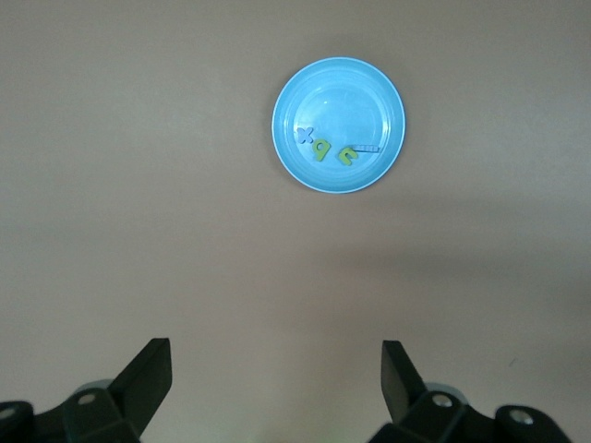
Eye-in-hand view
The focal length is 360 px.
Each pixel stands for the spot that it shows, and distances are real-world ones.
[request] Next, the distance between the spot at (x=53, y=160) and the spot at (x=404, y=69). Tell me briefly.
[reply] Estimated: 589 mm.
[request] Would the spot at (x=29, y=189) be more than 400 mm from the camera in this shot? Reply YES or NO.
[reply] YES.
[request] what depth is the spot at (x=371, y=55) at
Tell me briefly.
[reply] 539 mm from the camera.
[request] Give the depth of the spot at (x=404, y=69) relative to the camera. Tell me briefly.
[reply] Roughly 540 mm.
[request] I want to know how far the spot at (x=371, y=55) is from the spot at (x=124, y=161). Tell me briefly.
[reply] 429 mm or so.
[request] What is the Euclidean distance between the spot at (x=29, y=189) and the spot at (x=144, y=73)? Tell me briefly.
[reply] Straight line: 285 mm.
